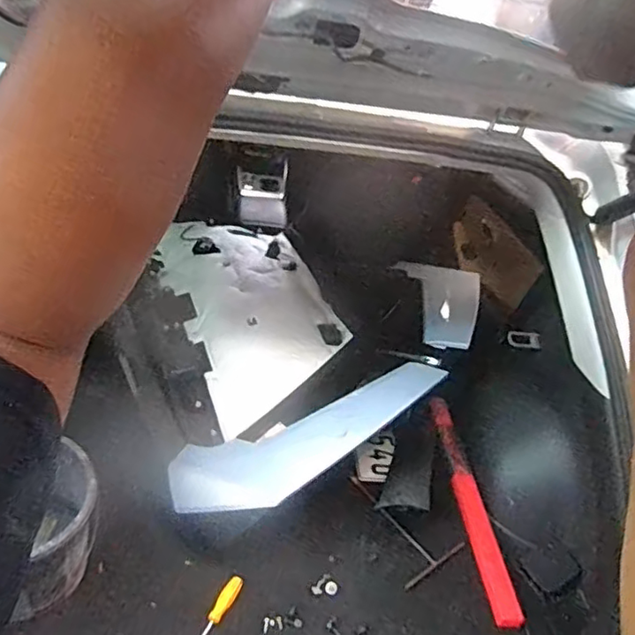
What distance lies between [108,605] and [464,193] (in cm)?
151.3

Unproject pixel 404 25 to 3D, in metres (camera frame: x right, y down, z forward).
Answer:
(0.122, -0.409, 0.871)

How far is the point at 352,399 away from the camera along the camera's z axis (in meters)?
1.235

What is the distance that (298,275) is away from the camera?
1.681 meters

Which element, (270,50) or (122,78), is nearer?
(122,78)

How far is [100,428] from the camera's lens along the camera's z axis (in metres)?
1.126

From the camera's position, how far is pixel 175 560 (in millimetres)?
1044

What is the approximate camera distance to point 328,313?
155.1 centimetres

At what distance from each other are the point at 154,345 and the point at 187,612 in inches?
24.92

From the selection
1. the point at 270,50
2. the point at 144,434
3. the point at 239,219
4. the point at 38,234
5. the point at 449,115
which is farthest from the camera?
the point at 239,219

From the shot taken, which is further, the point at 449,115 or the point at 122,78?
the point at 449,115

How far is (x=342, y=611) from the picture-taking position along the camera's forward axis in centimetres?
103.5

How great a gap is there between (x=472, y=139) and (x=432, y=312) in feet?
1.586

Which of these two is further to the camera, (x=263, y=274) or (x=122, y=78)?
(x=263, y=274)

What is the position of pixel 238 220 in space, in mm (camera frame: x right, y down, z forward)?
(-279, -343, 2135)

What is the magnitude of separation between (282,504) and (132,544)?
0.276 meters

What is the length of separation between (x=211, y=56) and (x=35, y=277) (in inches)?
5.28

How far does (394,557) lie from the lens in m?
1.147

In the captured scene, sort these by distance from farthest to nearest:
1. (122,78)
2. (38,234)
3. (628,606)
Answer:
(628,606)
(38,234)
(122,78)

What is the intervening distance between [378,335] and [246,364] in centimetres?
31.8

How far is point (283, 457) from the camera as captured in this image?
1160 millimetres

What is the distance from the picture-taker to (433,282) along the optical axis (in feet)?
5.234

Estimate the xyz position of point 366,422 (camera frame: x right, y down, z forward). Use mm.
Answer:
(97, 206, 1175)
